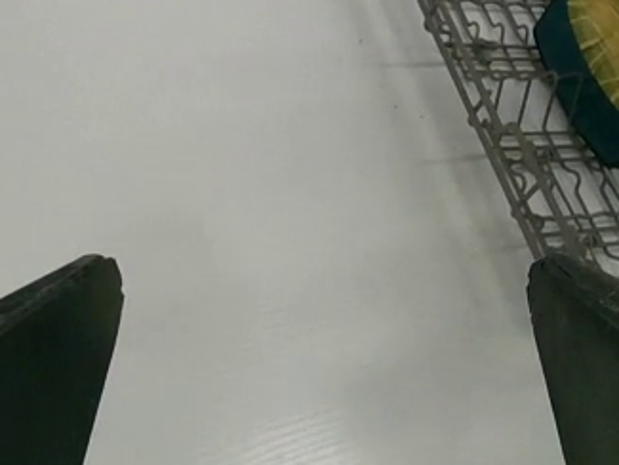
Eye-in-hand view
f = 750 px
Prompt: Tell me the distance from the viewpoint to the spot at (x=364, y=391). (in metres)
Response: about 0.468 metres

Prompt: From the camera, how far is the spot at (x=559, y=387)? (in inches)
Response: about 5.2 inches

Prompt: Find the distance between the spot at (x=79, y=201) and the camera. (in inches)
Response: about 18.8 inches

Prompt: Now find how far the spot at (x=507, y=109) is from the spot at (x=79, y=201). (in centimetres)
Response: about 36.7 centimetres

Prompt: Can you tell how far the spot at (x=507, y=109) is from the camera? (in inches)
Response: about 25.1 inches

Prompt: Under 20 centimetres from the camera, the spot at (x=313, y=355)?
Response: nope

